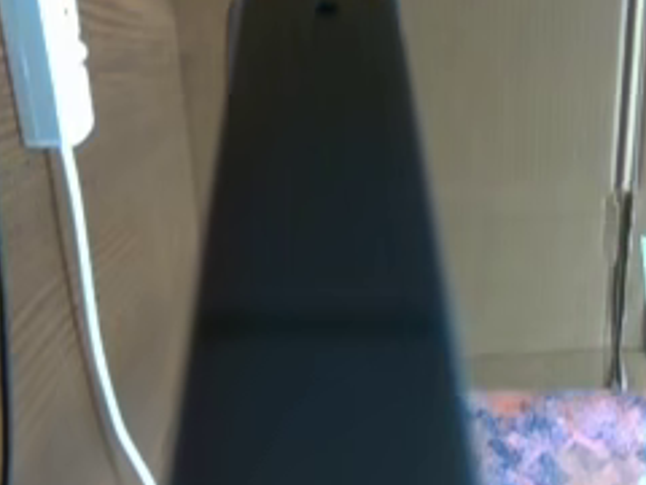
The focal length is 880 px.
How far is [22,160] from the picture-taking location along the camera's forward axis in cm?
49.2

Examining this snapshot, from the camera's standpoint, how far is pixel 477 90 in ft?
2.898

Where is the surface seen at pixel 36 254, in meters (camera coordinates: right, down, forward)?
(-0.164, 0.008, 0.500)

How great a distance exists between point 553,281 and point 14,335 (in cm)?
62.7

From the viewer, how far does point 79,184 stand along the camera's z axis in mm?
577

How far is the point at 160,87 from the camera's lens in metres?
0.794

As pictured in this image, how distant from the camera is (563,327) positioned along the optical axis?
3.124 feet

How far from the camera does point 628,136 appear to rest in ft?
2.918

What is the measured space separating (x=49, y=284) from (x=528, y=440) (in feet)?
2.143

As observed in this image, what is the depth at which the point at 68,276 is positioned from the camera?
0.550m

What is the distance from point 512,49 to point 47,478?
602mm

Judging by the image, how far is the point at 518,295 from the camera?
945 mm

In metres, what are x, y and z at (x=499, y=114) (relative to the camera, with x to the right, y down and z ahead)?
(0.176, -0.126, 0.889)

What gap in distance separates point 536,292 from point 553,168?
13.5cm

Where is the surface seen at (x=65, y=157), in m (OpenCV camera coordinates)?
(-0.152, -0.049, 0.523)

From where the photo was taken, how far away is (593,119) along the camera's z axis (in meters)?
0.887
